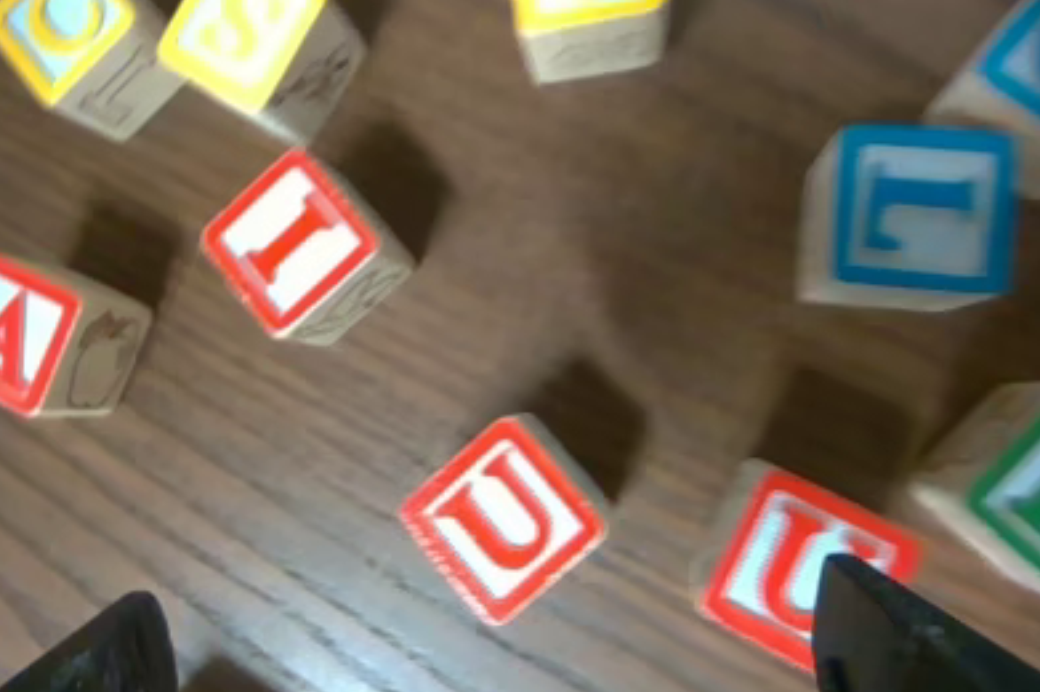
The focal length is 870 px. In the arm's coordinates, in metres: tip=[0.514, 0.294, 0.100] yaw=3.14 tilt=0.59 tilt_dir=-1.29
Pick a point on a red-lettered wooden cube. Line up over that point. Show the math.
Red-lettered wooden cube: at (504, 520)
Where the gripper would land: (537, 568)
Error right in the image ≈ -0.006 m
Error up in the image ≈ 0.009 m
Image right, in the arm's axes = (cos(yaw), sin(yaw)) = (cos(3.14), sin(3.14)) = (-1.000, 0.002)
Image up, in the arm's axes = (-sin(yaw), cos(yaw)) = (-0.002, -1.000)
Move = error right × image right + error up × image up = -0.006 × (-1.000, 0.002) + 0.009 × (-0.002, -1.000) = (0.006, -0.009) m
New position = tip + move = (0.514, 0.294) + (0.006, -0.009) = (0.520, 0.285) m
Length of the move = √(0.006² + (-0.009)²) = 0.011 m
Lined up before the move (within 0.02 m)? 0.011 < 0.02, so yes
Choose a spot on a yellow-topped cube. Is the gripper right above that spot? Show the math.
Yellow-topped cube: at (70, 22)
Where the gripper would land: (537, 568)
Error right in the image ≈ -0.104 m
Error up in the image ≈ 0.117 m
Image right, in the arm's axes = (cos(yaw), sin(yaw)) = (cos(3.14), sin(3.14)) = (-1.000, 0.002)
Image up, in the arm's axes = (-sin(yaw), cos(yaw)) = (-0.002, -1.000)
Move = error right × image right + error up × image up = -0.104 × (-1.000, 0.002) + 0.117 × (-0.002, -1.000) = (0.104, -0.117) m
New position = tip + move = (0.514, 0.294) + (0.104, -0.117) = (0.618, 0.177) m
Length of the move = √(0.104² + (-0.117)²) = 0.157 m
Lined up (within 0.02 m)? 0.157 ≥ 0.02, so no
